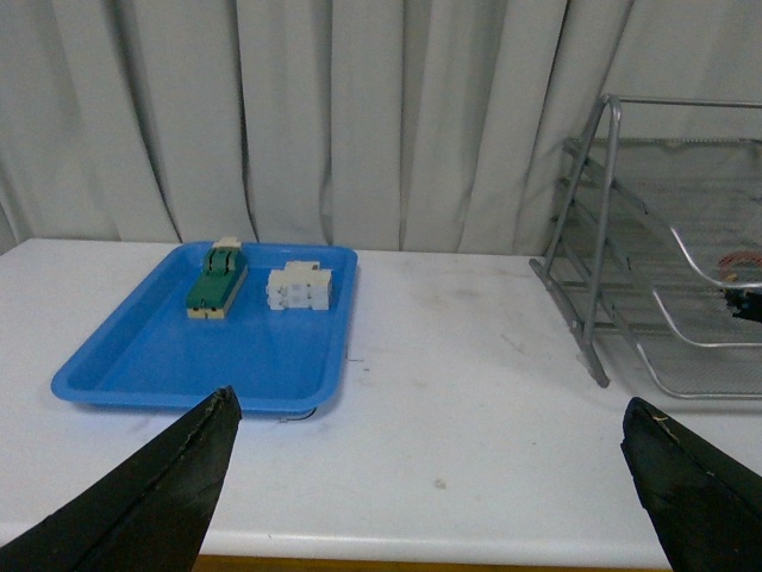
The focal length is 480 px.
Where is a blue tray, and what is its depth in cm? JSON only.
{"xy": [151, 356], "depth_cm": 50.9}
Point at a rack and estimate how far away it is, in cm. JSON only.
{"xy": [657, 235], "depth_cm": 40.2}
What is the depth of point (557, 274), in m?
0.68
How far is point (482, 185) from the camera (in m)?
0.66
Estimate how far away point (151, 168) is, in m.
0.66
